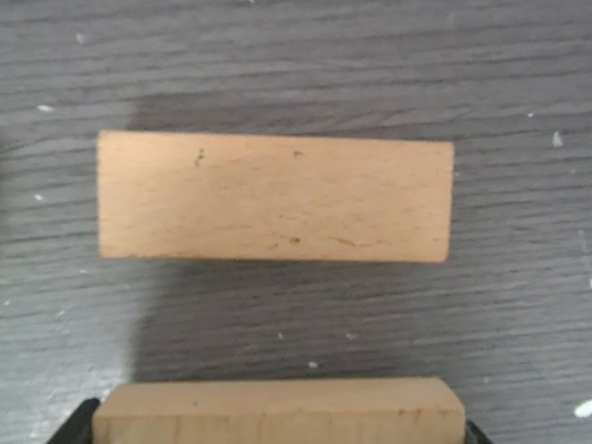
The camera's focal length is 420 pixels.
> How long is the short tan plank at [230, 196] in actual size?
74 mm
